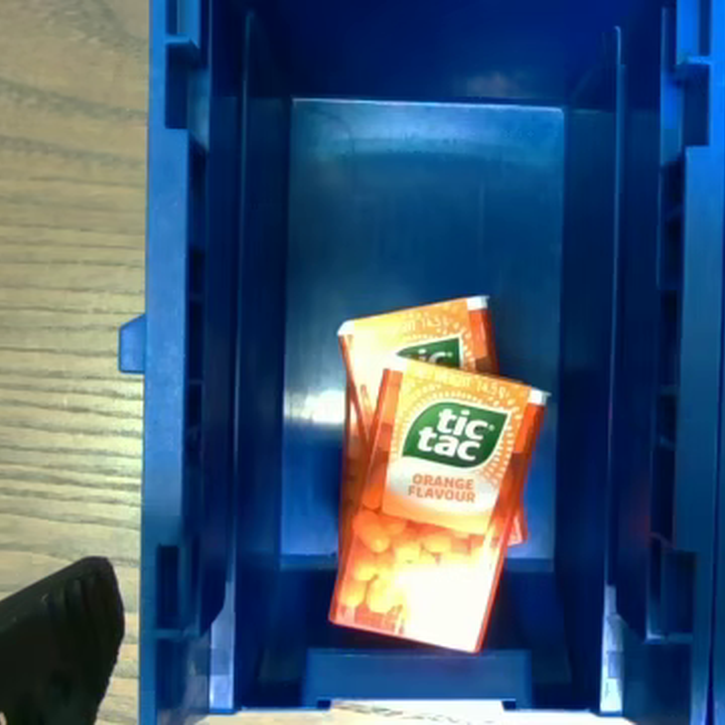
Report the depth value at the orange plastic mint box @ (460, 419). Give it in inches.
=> Its depth is about 5.6 inches.
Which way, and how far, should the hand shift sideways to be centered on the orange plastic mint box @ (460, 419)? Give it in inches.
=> Just about 0.2 inches right.
